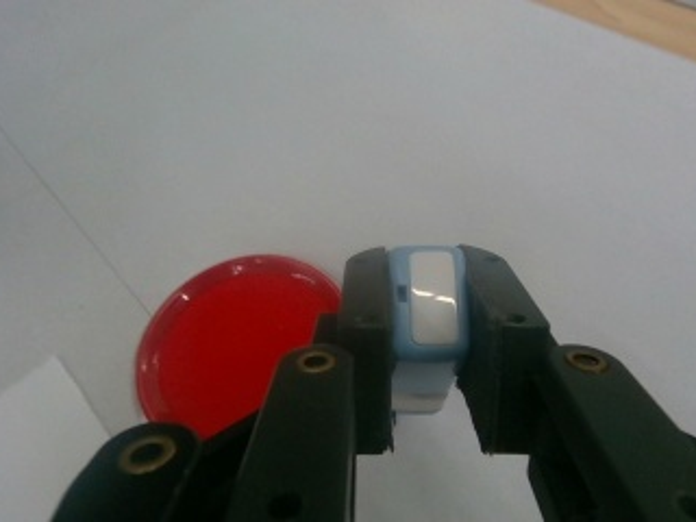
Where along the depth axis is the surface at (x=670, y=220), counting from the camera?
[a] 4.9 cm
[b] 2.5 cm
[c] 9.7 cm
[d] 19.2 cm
[d]
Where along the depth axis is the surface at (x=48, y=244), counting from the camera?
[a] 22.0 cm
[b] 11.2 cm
[a]
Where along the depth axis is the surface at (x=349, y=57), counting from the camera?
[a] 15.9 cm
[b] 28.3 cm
[b]
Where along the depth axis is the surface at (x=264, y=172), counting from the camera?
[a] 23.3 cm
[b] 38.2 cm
[a]
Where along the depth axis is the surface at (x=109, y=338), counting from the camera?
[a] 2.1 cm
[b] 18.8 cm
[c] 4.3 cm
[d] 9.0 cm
[b]
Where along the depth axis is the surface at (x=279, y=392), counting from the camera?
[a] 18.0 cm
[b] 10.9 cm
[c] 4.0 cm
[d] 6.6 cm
[d]
